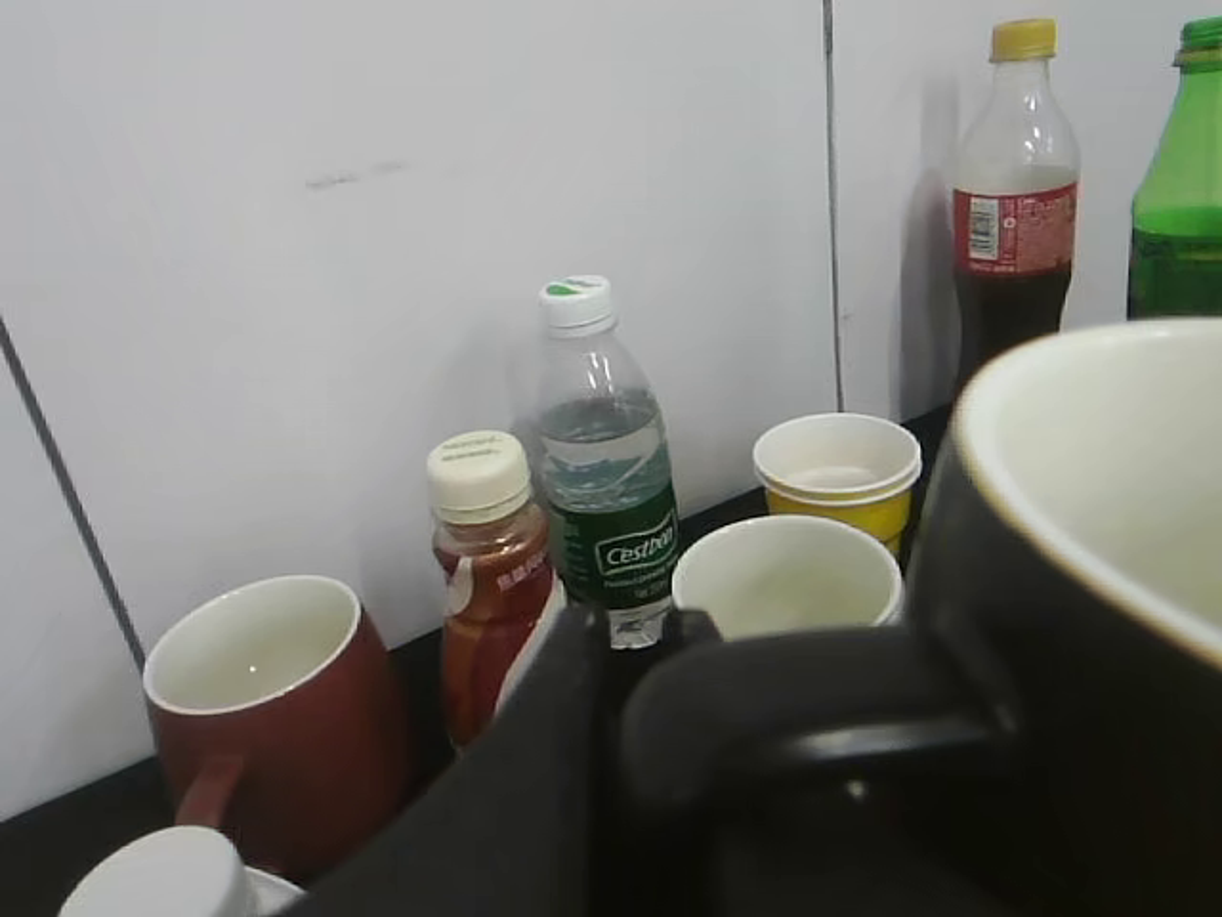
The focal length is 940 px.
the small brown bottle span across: 3.3 cm
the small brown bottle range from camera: 28.5 cm
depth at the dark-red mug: 31.1 cm
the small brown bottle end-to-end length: 7.9 cm
